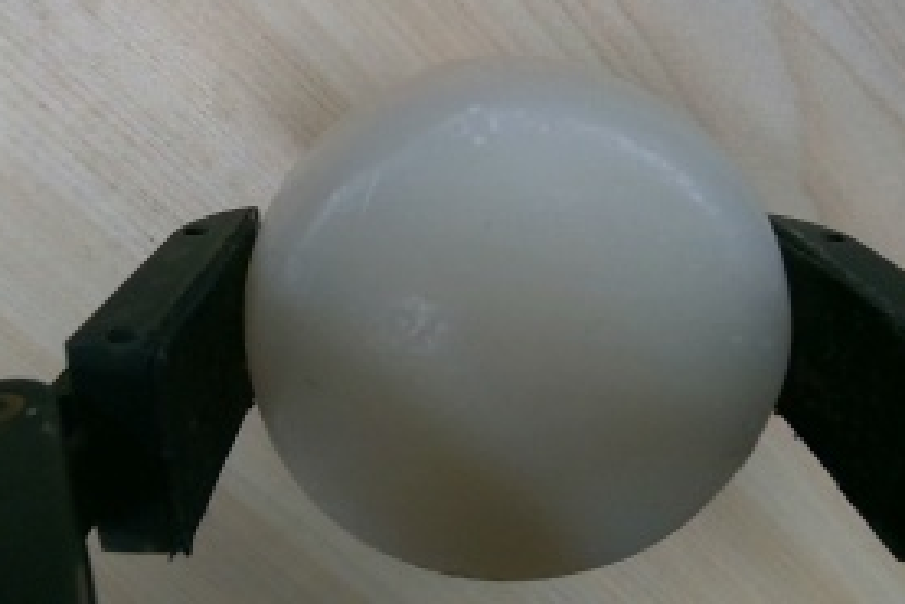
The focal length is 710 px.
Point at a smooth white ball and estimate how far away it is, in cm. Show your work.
Position in the image: (521, 285)
Edge pixels: (249, 319), (789, 319)
Apparent span = 789 − 249 = 540 px
True span ≈ 6.3 cm
Depth = focal length × true span ÷ apparent span = 710 × 6.3 ÷ 540 = 8.3 cm
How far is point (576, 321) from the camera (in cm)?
7.7
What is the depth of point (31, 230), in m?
0.138
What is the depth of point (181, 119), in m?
0.133
